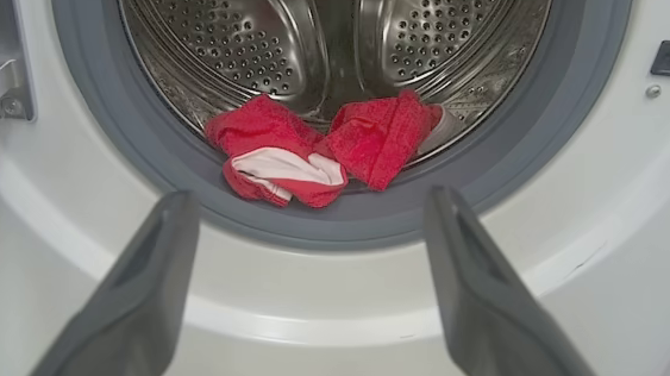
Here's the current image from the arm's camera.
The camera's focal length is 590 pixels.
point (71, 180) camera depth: 38.0 cm
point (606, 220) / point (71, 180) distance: 36.2 cm
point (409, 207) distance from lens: 41.4 cm
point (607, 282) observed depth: 42.7 cm
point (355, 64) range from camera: 70.5 cm
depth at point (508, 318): 7.8 cm
